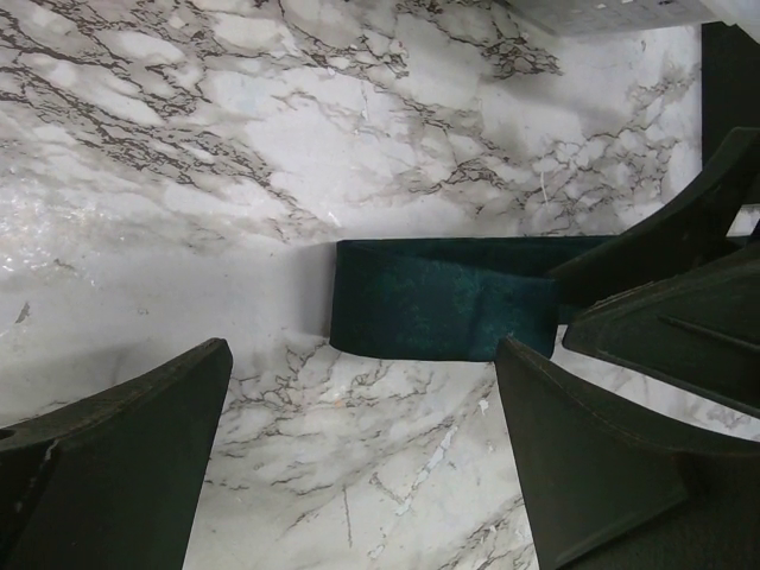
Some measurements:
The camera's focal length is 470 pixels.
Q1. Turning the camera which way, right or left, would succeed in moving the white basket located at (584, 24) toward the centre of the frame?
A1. right

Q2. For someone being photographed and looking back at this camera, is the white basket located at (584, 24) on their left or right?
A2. left

